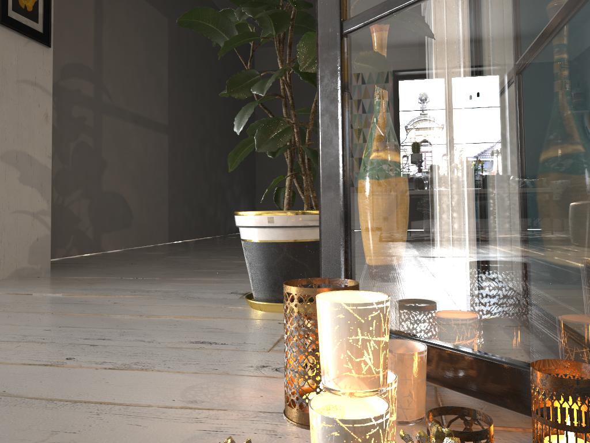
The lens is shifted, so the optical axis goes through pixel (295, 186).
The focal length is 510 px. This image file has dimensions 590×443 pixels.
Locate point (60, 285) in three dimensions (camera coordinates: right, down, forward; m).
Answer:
(-0.98, 0.41, 2.12)

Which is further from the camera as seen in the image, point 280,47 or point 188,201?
point 188,201

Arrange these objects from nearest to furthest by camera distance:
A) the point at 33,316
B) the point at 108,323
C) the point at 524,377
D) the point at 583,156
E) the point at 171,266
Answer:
the point at 583,156
the point at 524,377
the point at 108,323
the point at 33,316
the point at 171,266

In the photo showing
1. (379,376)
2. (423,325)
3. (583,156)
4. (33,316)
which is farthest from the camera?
(33,316)

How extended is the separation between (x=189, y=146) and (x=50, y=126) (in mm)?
2945

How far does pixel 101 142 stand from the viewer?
13.0 ft

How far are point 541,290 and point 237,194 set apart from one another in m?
6.75

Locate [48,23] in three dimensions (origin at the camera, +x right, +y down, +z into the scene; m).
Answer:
(-1.30, -0.86, 2.70)

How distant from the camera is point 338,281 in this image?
783mm

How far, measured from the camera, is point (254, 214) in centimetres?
148

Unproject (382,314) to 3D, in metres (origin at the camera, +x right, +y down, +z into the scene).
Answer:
(0.09, 0.13, 0.53)

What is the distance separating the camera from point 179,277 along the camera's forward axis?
2.31 m

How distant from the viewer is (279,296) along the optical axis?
1490 mm

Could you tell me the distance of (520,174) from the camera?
28.0 inches

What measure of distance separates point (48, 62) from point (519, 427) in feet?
9.07

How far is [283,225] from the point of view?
1.45m

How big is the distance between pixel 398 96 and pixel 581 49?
31 centimetres

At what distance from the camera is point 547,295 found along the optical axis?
67 centimetres

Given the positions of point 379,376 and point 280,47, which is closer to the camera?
point 379,376

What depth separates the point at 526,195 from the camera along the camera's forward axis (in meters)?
0.70

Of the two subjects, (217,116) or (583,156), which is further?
(217,116)

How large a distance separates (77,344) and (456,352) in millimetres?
821

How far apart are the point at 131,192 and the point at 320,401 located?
162 inches
